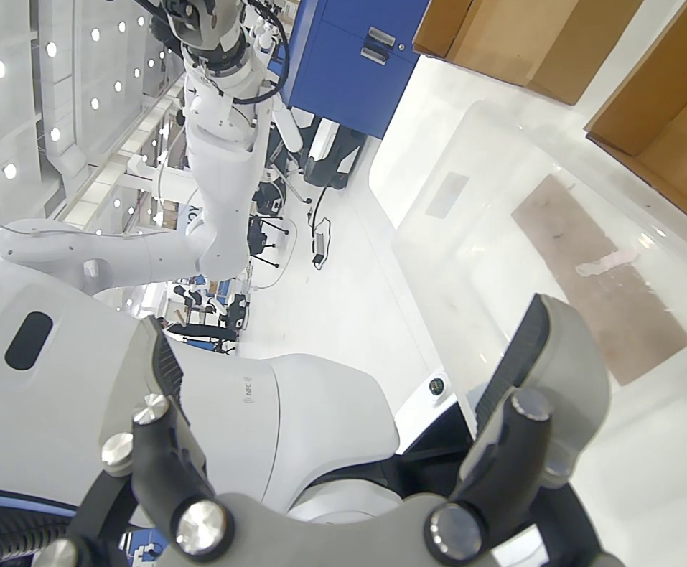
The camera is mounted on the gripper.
**Question:** Could you tell me how far apart the spot at pixel (489, 259) and the spot at pixel (157, 90) really are? (Unit: cm)
**Answer:** 733.3

**Question:** Which is the far one, the spot at pixel (489, 259) or the spot at pixel (144, 77)?
**Answer:** spot at pixel (144, 77)

**Question:** How far is the spot at pixel (454, 362) from me, looking through this camera? (Unit: cm)
**Answer:** 34.1

**Question:** Work out how far the spot at pixel (665, 365) is from the camera's viewpoint. (Unit: cm)
**Answer:** 25.7

**Question:** nearer the camera? the spot at pixel (334, 101) or the spot at pixel (157, 90)
**Answer:** spot at pixel (334, 101)

**Question:** Can you estimate how far the spot at pixel (454, 362) is from the spot at pixel (534, 104)? (Unit: cm)
**Answer:** 31.4

**Question:** Camera distance of the spot at pixel (534, 104)? (Unit: cm)
**Answer:** 41.1

